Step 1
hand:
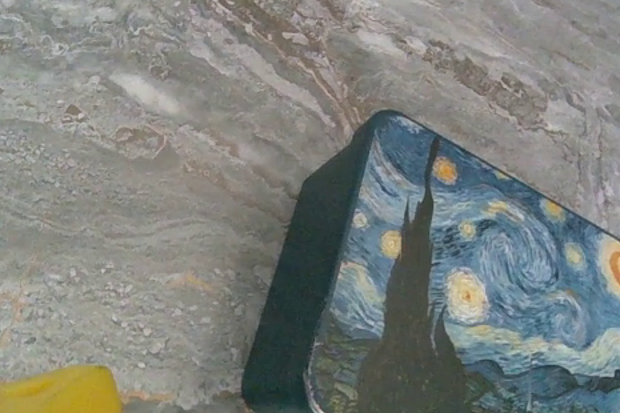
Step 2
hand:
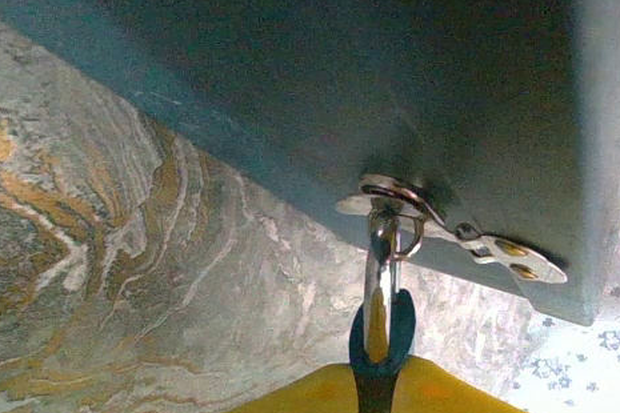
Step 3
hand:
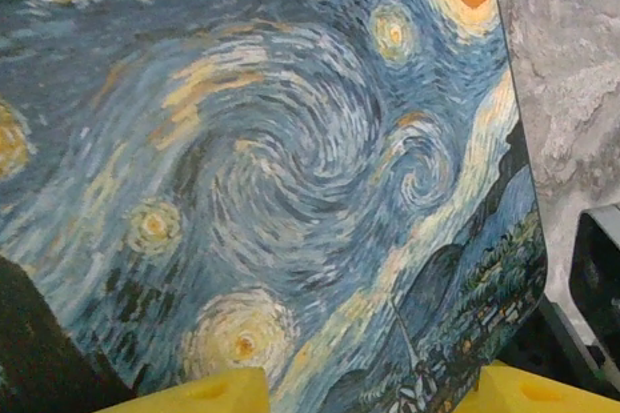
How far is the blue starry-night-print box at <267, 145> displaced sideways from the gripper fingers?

Close to 2.0cm left.

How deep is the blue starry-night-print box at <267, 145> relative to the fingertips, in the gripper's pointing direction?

2.5cm along the approach axis.

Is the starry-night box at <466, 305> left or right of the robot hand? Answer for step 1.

Looks like right.

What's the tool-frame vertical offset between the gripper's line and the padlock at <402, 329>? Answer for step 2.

Nudge it 0.9cm up.

